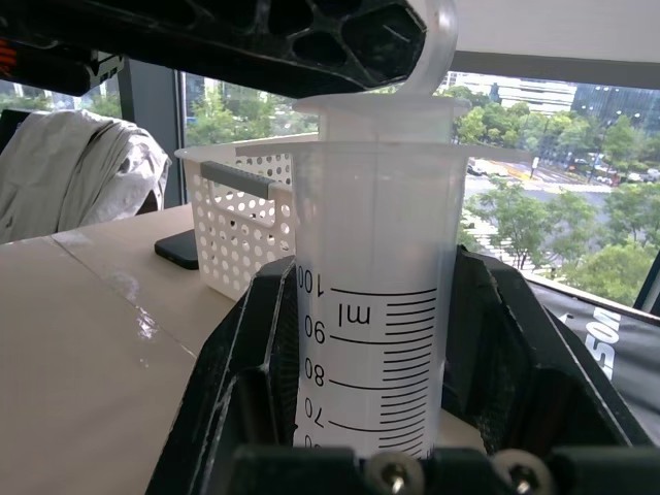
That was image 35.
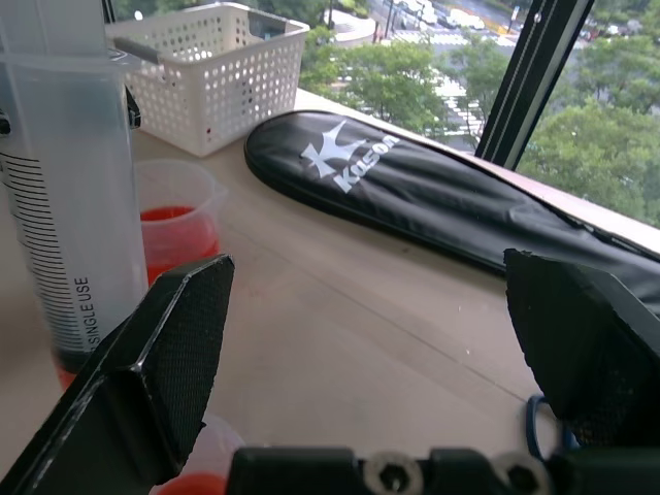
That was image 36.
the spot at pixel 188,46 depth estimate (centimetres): 59.1
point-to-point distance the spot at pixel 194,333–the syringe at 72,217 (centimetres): 9.5
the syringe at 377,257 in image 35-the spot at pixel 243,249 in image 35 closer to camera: syringe at 377,257 in image 35
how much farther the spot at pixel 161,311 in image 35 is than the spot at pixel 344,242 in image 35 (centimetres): 27.4
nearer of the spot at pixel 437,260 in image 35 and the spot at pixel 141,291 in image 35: spot at pixel 437,260 in image 35
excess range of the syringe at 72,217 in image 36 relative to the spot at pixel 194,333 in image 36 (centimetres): 6.4
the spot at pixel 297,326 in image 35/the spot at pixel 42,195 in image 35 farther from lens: spot at pixel 42,195 in image 35
